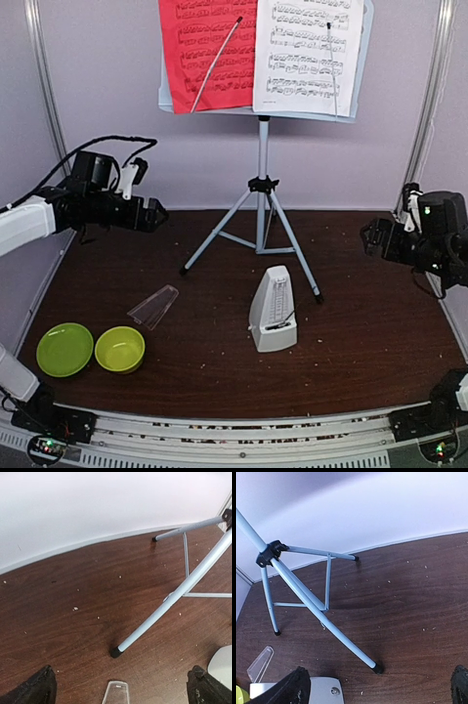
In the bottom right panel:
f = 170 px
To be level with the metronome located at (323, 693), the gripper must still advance 10.5cm.
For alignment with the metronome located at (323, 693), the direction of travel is left.
